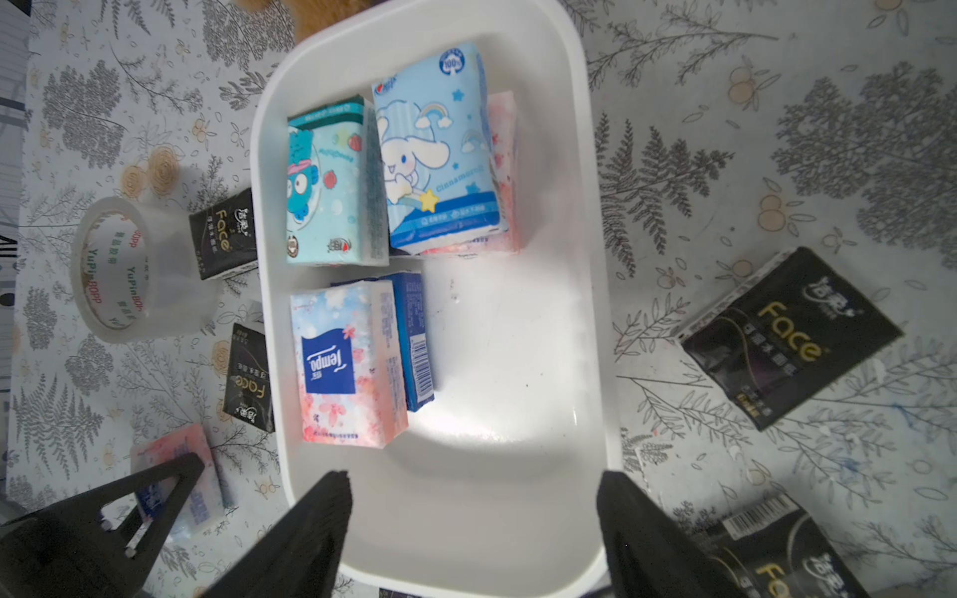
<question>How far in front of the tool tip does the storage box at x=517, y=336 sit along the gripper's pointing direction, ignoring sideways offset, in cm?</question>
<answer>Close to 10.3 cm.</answer>
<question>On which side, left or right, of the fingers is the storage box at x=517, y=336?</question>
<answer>Easy: right.</answer>
